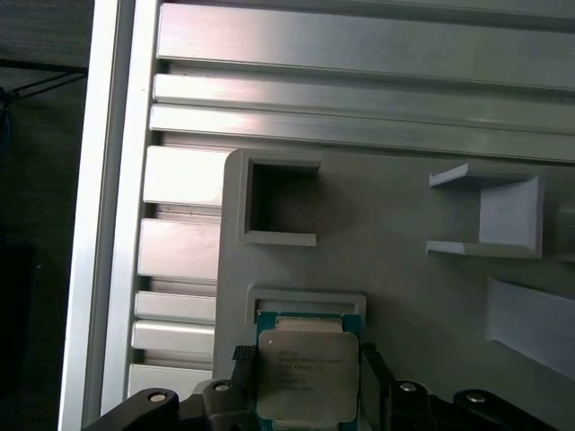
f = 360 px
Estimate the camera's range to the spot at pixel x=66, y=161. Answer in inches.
41.5 inches

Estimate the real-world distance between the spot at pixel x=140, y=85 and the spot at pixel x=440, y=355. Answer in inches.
8.5 inches

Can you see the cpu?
yes

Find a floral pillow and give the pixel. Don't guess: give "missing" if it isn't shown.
missing

